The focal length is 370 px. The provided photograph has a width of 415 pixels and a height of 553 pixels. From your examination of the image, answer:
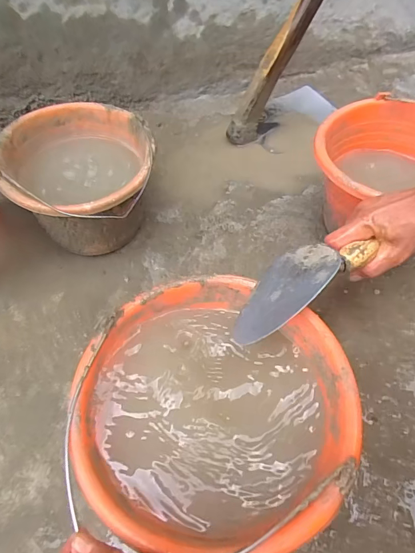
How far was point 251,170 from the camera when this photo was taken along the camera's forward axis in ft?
2.531

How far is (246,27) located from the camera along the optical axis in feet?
2.763

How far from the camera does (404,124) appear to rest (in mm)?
603

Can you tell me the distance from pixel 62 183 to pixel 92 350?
35.6 cm

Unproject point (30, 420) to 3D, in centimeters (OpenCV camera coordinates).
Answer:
(-23.2, 18.8, 49.1)

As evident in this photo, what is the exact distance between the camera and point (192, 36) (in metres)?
0.812

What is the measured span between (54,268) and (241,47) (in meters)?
0.671

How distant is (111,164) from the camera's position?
0.625 metres

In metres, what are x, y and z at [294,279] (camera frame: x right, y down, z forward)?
(0.084, 0.003, 0.364)

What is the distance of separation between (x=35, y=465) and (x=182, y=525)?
24.8cm

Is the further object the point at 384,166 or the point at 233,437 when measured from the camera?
the point at 384,166

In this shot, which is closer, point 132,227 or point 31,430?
point 31,430

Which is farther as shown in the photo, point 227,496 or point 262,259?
point 262,259

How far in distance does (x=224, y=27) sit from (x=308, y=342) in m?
0.772

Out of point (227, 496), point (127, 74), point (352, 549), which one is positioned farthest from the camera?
point (127, 74)

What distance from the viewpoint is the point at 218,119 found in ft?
2.879

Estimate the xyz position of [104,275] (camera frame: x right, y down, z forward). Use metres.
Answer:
(-0.173, -0.002, 0.623)

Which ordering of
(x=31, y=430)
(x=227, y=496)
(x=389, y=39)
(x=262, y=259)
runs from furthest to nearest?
1. (x=389, y=39)
2. (x=262, y=259)
3. (x=31, y=430)
4. (x=227, y=496)

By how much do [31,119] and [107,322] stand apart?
44.7 centimetres

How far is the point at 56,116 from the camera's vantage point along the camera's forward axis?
24.81 inches

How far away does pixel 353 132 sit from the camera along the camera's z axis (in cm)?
61.8

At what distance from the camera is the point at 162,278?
61.8 cm
